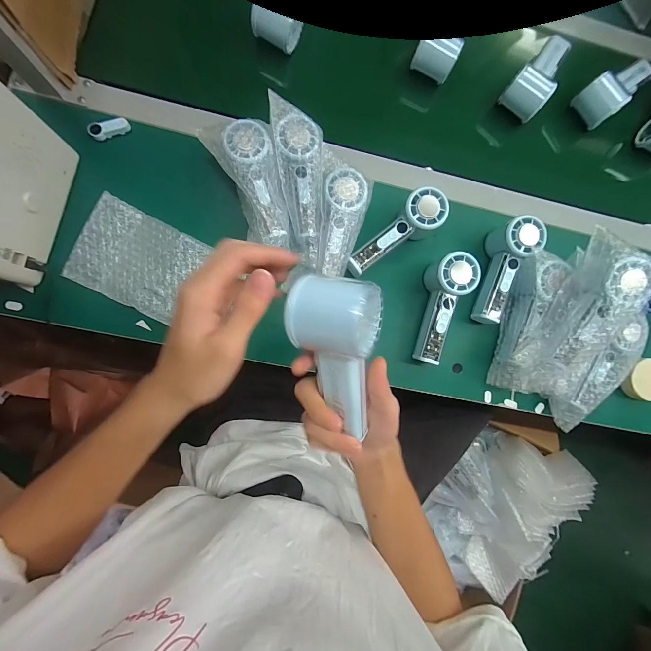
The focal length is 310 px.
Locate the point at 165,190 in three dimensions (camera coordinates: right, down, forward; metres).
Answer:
(-0.247, -0.209, 0.473)

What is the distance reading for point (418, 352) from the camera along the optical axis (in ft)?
1.406

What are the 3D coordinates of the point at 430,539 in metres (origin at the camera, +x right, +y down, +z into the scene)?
(0.116, 0.236, 0.337)

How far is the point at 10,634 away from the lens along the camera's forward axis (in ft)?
0.504

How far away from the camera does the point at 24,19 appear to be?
0.336 m

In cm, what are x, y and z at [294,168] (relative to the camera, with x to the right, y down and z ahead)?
(-4.1, -20.5, 39.9)

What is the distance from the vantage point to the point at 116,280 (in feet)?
1.329

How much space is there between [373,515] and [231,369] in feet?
0.792

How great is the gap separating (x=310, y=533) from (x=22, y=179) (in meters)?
0.494

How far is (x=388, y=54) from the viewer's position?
67.0 cm

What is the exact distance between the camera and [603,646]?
120.1 centimetres

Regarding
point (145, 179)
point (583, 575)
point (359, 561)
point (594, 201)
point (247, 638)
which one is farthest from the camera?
point (583, 575)

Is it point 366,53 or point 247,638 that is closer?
point 247,638

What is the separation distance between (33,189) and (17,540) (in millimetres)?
361

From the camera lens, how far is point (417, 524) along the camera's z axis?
1.090 feet

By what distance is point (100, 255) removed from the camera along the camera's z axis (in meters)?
0.402

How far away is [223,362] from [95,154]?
1.364 ft

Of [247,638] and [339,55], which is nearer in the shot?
[247,638]

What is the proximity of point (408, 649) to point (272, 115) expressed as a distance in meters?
0.539

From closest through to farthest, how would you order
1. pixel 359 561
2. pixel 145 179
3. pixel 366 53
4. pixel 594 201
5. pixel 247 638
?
1. pixel 247 638
2. pixel 359 561
3. pixel 145 179
4. pixel 366 53
5. pixel 594 201

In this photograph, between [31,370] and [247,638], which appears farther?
[31,370]

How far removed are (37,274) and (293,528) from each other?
17.08 inches

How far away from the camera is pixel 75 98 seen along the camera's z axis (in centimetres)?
41.6
